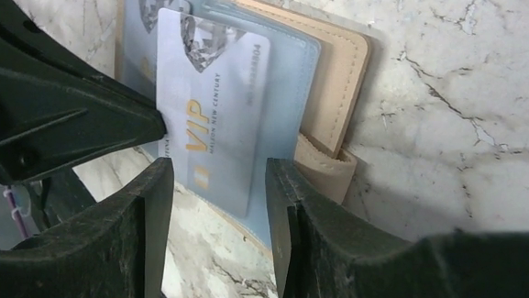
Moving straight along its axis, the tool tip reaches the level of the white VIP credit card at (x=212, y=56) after 4 centimetres.
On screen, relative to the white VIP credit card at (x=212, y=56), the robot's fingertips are lower.
